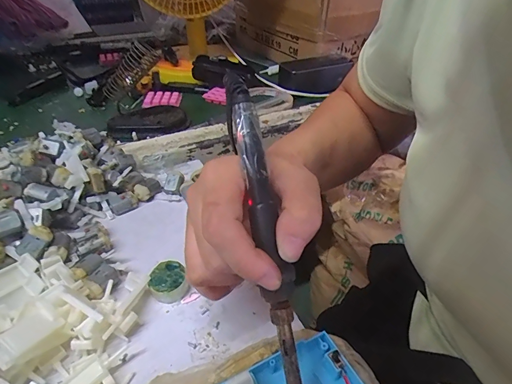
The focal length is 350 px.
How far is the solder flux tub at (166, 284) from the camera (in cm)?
29.4
